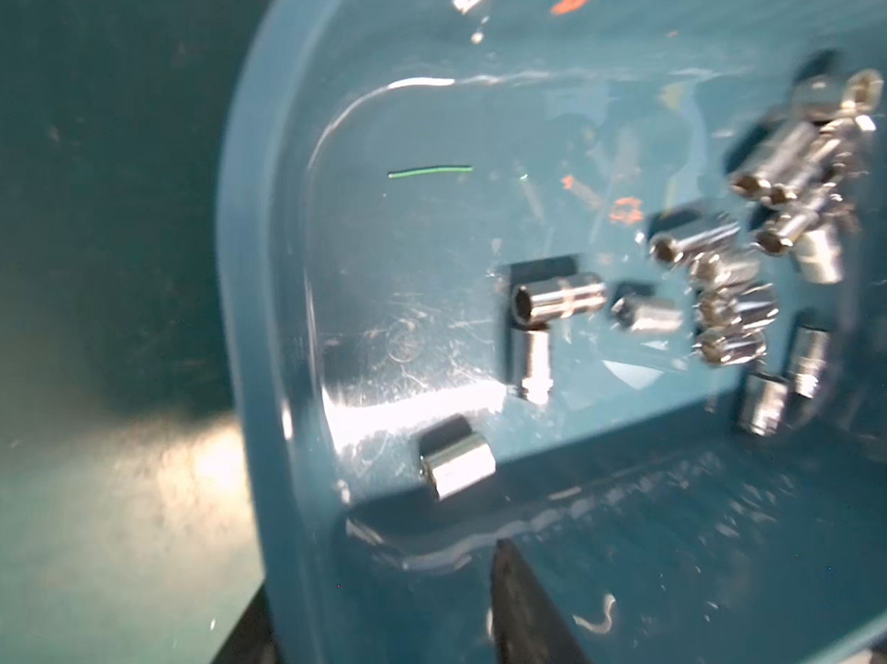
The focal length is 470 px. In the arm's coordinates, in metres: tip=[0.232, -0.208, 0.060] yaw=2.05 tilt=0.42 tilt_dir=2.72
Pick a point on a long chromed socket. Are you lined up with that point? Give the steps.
Long chromed socket: at (546, 300)
Going straight down, the gripper lands at: (353, 419)
Offset right in the image ≈ 0.058 m
Offset up in the image ≈ 0.030 m
Image right, in the arm's axes = (cos(yaw), sin(yaw)) = (cos(2.05), sin(2.05)) = (-0.461, 0.887)
Image up, in the arm's axes = (-sin(yaw), cos(yaw)) = (-0.887, -0.461)
Move = offset right × image right + offset up × image up = 0.058 × (-0.461, 0.887) + 0.030 × (-0.887, -0.461) = (-0.053, 0.038) m
Goal = tip + move = (0.232, -0.208) + (-0.053, 0.038) = (0.179, -0.170) m
Distance to move = √((-0.053)² + 0.038²) = 0.065 m
Lined up (within 0.02 m)? 0.065 ≥ 0.02, so no
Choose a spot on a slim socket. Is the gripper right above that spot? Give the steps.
Slim socket: at (809, 338)
Going straight down, the gripper lands at: (353, 419)
Offset right in the image ≈ 0.190 m
Offset up in the image ≈ 0.001 m
Image right, in the arm's axes = (cos(yaw), sin(yaw)) = (cos(2.05), sin(2.05)) = (-0.461, 0.887)
Image up, in the arm's axes = (-sin(yaw), cos(yaw)) = (-0.887, -0.461)
Move = offset right × image right + offset up × image up = 0.190 × (-0.461, 0.887) + 0.001 × (-0.887, -0.461) = (-0.088, 0.168) m
Goal = tip + move = (0.232, -0.208) + (-0.088, 0.168) = (0.144, -0.040) m
Distance to move = √((-0.088)² + 0.168²) = 0.190 m
Lined up (within 0.02 m)? 0.190 ≥ 0.02, so no
